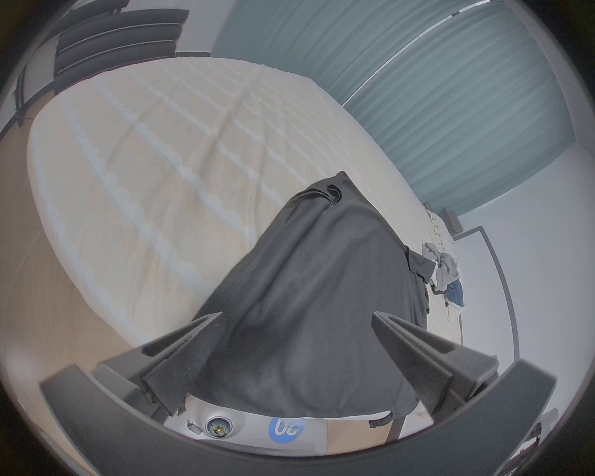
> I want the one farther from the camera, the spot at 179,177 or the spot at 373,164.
spot at 373,164
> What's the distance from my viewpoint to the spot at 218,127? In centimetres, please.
20.6
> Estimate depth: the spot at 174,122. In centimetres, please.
16.5
